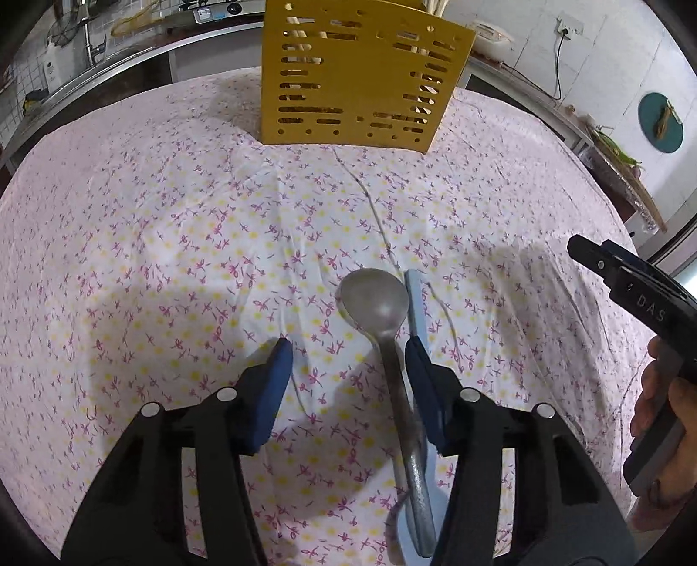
How far from the camera would you say the pale blue utensil at pixel (414, 300) is? Use centimeters.
14.7 cm
How far from the camera would you say pixel (273, 296) is? Use centimeters.
13.5 cm
How far from the camera would you say pixel (441, 306) is? Use centimeters.
15.0 cm
How far from the camera would you say pixel (470, 205) is? Use centimeters.
20.2 cm
How far from the camera would you say pixel (509, 120) is? Use centimeters.
34.8 cm
How far from the camera would you say pixel (304, 174) is? Use centimeters.
18.2 cm
